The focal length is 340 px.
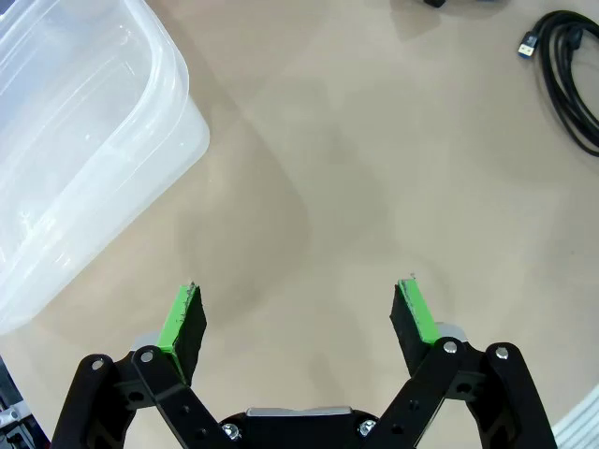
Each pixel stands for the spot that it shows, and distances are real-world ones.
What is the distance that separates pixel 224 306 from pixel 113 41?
0.854 ft

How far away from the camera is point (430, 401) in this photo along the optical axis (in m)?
0.08

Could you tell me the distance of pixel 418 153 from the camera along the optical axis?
23.6 cm

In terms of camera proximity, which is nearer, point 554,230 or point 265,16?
point 554,230

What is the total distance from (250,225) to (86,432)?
192mm

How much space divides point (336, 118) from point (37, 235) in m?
0.21

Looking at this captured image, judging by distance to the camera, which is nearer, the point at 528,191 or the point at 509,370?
the point at 509,370

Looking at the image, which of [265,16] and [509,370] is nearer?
[509,370]

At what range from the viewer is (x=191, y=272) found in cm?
25.1

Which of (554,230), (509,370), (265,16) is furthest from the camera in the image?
(265,16)

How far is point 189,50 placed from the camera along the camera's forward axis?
25.7 centimetres

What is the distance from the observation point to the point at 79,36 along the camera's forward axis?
0.23 m

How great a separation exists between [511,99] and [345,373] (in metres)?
0.26

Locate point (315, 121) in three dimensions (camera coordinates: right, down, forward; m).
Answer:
(0.012, -0.081, 0.244)

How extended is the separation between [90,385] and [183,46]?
0.910ft

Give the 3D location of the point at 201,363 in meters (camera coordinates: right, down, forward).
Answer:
(-0.077, 0.106, 0.248)

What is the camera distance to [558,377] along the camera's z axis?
0.22 meters

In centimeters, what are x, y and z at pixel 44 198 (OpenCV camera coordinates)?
(-24.5, -3.0, 26.1)

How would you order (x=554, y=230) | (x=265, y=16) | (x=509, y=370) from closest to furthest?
(x=509, y=370) < (x=554, y=230) < (x=265, y=16)

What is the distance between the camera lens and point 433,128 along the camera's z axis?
0.23 metres

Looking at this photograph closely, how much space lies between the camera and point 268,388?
9.56 inches

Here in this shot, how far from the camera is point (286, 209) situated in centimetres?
24.5

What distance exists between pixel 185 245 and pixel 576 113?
1.152 feet
